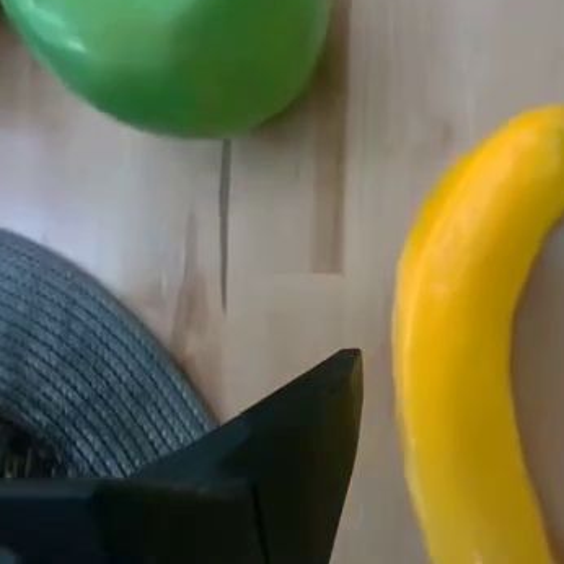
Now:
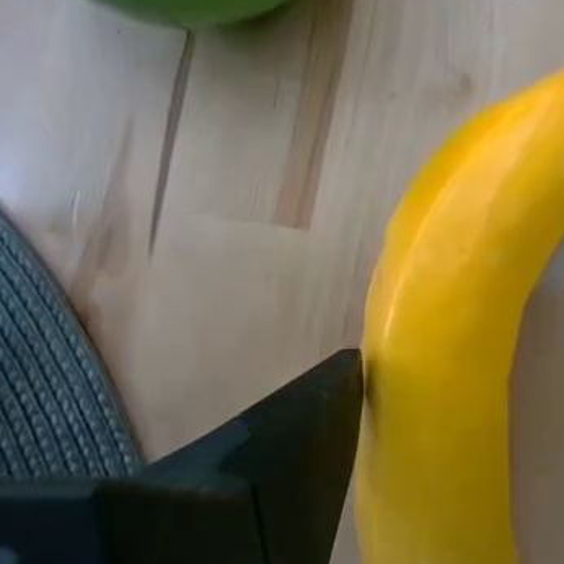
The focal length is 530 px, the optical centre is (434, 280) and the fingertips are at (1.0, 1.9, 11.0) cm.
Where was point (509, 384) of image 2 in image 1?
[509, 379]
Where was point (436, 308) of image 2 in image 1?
[439, 328]
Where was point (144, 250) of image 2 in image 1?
[219, 309]
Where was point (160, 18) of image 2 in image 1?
[197, 135]
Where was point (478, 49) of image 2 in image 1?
[453, 102]
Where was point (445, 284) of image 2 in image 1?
[444, 309]
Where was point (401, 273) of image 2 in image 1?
[411, 304]
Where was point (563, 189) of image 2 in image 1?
[527, 216]
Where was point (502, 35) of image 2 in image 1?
[472, 88]
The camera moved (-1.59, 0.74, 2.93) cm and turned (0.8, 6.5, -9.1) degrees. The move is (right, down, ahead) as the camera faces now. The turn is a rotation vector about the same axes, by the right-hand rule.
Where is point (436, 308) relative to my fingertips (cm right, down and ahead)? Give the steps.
In image 1: (439, 328)
Lens distortion: small
With the camera's turn undone = (439, 328) rotated by (-0.8, -6.5, 9.1) degrees = (371, 331)
Disparity in x = 371 - 436 = -65 px
Pixels from centre = 371 - 434 = -63 px
Depth = (focal length * move right - pixels from centre * move ahead) / disparity = (530 * (-1.59) - (-63) * 2.93) / (-65) = (-842.7 - (-184.59)) / (-65) = -658.11 / (-65) = 10.1 cm
Right of the camera = (x - centre x) * depth / focal length = (436 - 434) * 10.1 / 530 = 0.0 cm
Down from the camera = (y - centre y) * depth / focal length = (308 - 280) * 10.1 / 530 = 0.5 cm
From the fingertips = (right, down, depth) - fingertips = (0.0, 0.5, 10.1) - (1.0, 1.9, 11.0) = (-1.0, -1.4, -0.9) cm
Between the fingers? maybe
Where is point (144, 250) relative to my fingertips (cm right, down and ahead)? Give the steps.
In image 1: (219, 309)
Lens distortion: small
With the camera's turn undone = (219, 309) rotated by (-0.8, -6.5, 9.1) degrees = (143, 277)
Disparity in y = 277 - 250 = 27 px
Pixels from centre = 277 - 280 = -3 px
Depth = (focal length * move down - pixels from centre * move ahead) / disparity = (530 * 0.74 - (-3) * 2.93) / 27 = (392.2 - (-8.79)) / 27 = 400.99 / 27 = 14.9 cm
Right of the camera: about -8.3 cm
Down from the camera: about -0.9 cm
From the fingertips = (right, down, depth) - fingertips = (-8.3, -0.9, 14.9) - (1.0, 1.9, 11.0) = (-9.3, -2.8, 3.9) cm
Between the fingers? no
